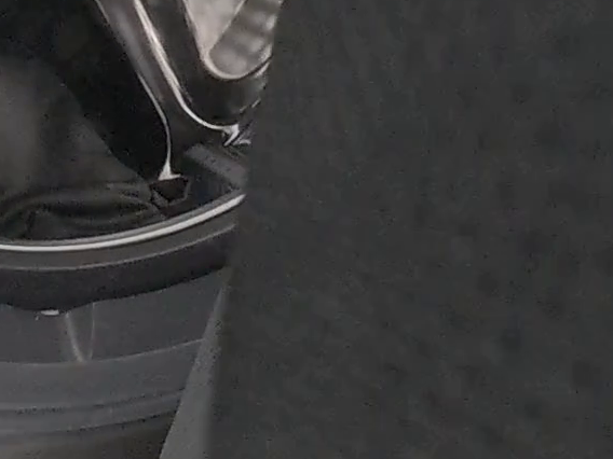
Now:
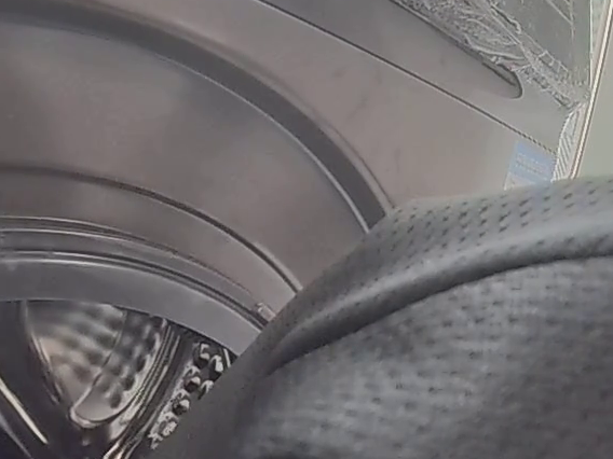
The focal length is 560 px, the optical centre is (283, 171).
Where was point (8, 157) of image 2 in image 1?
out of view
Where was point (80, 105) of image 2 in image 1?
out of view
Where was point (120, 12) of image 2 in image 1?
out of view
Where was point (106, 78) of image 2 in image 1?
out of view
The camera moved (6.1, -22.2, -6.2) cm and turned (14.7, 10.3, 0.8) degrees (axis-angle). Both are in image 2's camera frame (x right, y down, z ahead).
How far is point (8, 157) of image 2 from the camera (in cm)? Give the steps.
Match in image 1: out of view, so can't triangulate
Depth ≈ 15.8 cm
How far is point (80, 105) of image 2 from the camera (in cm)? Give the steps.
Match in image 1: out of view, so can't triangulate
Depth ≈ 16.7 cm
